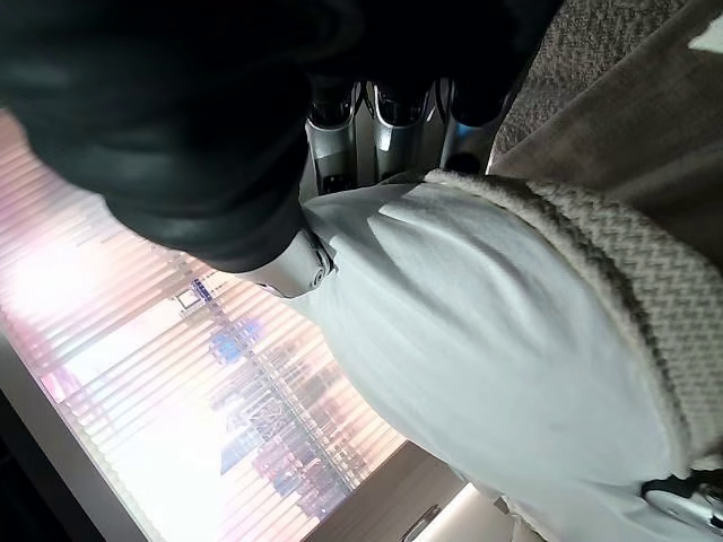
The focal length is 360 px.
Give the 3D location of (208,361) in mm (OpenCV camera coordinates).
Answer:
(-485, 265, 1282)

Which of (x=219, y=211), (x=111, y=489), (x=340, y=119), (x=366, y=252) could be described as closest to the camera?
(x=219, y=211)

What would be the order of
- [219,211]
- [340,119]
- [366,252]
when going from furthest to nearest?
[340,119]
[366,252]
[219,211]

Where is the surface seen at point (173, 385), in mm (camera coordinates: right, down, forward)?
(-590, 338, 1242)

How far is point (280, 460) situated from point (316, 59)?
4.703 feet

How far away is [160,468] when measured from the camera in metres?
1.198

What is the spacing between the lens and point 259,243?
0.078 meters

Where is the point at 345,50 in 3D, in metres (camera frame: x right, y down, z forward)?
(0.000, -0.045, 0.067)

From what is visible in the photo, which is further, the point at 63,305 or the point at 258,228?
the point at 63,305

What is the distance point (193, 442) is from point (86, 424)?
338 millimetres

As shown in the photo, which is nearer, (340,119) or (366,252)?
(366,252)

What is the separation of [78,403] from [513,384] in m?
1.452

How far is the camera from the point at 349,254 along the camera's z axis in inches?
3.62

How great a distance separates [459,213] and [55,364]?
1.474 metres

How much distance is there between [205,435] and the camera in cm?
124.9

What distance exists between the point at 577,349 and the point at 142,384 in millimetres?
1391

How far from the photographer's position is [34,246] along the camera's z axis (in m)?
1.179

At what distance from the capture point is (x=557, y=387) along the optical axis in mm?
84

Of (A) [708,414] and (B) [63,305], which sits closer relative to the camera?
(A) [708,414]

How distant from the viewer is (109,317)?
1218 mm

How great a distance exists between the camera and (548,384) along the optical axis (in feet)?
0.278

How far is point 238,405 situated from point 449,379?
4.345ft

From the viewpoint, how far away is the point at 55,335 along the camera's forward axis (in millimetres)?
1176
